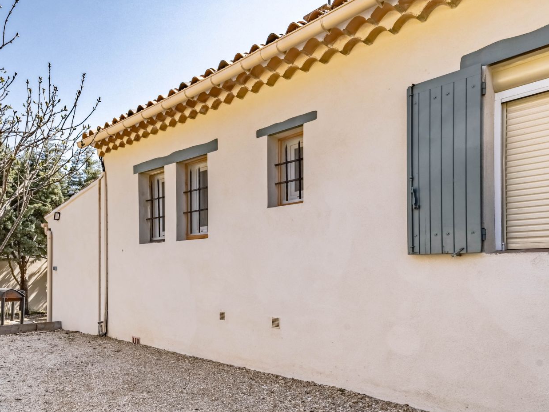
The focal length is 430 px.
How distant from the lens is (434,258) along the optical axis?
3.89 meters

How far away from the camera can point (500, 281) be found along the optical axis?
3.51 metres

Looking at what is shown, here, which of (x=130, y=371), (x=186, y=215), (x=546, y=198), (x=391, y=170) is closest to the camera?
(x=546, y=198)

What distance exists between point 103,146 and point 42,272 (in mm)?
9252

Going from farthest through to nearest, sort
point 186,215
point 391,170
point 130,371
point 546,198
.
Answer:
point 186,215, point 130,371, point 391,170, point 546,198

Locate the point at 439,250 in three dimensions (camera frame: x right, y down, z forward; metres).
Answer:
(1.38, 0.39, 3.78)

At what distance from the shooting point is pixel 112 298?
7.51 meters

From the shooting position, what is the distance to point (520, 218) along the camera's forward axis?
12.1ft

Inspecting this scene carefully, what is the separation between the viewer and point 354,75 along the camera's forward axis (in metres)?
4.65

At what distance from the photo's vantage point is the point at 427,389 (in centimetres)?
378

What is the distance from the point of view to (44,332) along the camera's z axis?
26.9ft

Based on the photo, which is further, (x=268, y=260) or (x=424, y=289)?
(x=268, y=260)

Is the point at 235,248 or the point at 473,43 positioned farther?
the point at 235,248

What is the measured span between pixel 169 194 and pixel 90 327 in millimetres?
3409

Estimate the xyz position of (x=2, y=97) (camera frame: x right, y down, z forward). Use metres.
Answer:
(-1.94, -0.77, 3.01)

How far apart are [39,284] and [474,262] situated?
593 inches

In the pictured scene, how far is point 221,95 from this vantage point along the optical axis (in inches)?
224

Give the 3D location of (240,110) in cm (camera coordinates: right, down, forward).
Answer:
(-47, -122, 578)

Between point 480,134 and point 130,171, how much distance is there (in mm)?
5581

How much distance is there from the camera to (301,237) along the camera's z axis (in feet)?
16.0

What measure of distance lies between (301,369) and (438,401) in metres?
1.52

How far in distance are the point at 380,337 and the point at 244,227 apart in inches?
86.8

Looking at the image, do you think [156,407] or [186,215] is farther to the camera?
[186,215]
